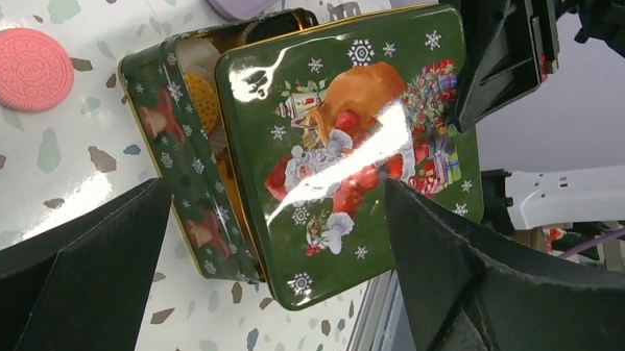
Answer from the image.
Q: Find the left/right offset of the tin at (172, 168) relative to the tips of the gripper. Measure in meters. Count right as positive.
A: -0.072
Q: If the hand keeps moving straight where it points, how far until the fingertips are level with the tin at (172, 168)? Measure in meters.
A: 0.070
